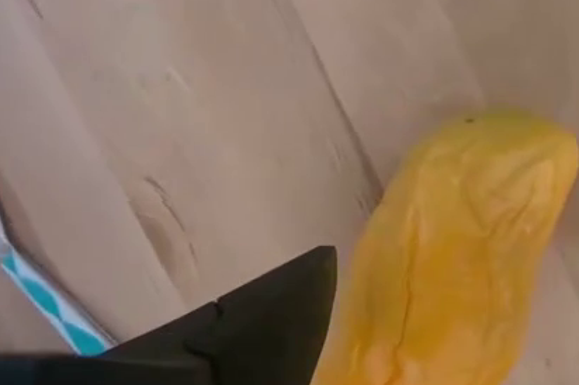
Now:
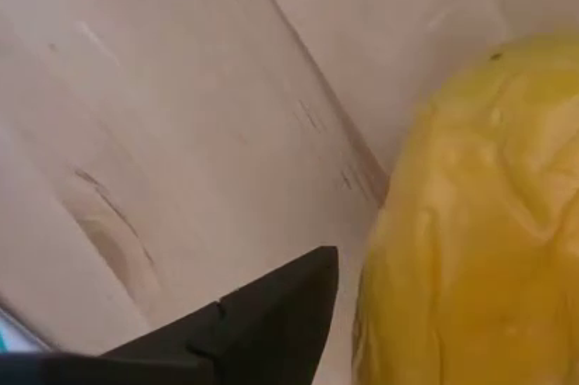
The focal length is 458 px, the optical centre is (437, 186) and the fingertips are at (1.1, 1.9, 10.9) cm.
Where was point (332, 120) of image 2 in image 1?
[351, 151]
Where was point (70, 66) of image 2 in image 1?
[156, 98]
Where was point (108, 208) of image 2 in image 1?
[164, 207]
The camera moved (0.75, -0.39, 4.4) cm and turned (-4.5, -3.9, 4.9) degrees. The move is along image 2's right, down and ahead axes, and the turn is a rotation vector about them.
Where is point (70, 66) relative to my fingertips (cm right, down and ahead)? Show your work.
In image 1: (156, 98)
Lens distortion: small
With the camera's turn undone = (156, 98) rotated by (4.5, 3.9, -4.9) degrees = (185, 87)
Disparity in x = 185 - 70 = 115 px
Pixels from centre = 185 - 437 = -252 px
Depth = (focal length * move right - pixels from centre * move ahead) / disparity = (458 * 0.75 - (-252) * 4.4) / 115 = (343.5 - (-1108.8)) / 115 = 1452.3 / 115 = 12.6 cm
Right of the camera = (x - centre x) * depth / focal length = (70 - 437) * 12.6 / 458 = -10.1 cm
Down from the camera = (y - centre y) * depth / focal length = (66 - 186) * 12.6 / 458 = -3.3 cm
Offset = (right, down, depth) - fingertips = (-10.1, -3.3, 12.6) - (1.1, 1.9, 10.9) = (-11.2, -5.2, 1.7) cm
Between the fingers? no
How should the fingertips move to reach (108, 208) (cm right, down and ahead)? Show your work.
In image 1: (164, 207)
Lens distortion: small
With the camera's turn undone = (164, 207) rotated by (4.5, 3.9, -4.9) degrees = (206, 192)
Disparity in x = 206 - 108 = 98 px
Pixels from centre = 206 - 437 = -231 px
Depth = (focal length * move right - pixels from centre * move ahead) / disparity = (458 * 0.75 - (-231) * 4.4) / 98 = (343.5 - (-1016.4)) / 98 = 1359.9 / 98 = 13.9 cm
Right of the camera = (x - centre x) * depth / focal length = (108 - 437) * 13.9 / 458 = -10.0 cm
Down from the camera = (y - centre y) * depth / focal length = (208 - 186) * 13.9 / 458 = 0.7 cm
Offset = (right, down, depth) - fingertips = (-10.0, 0.7, 13.9) - (1.1, 1.9, 10.9) = (-11.1, -1.2, 3.0) cm
Between the fingers? no
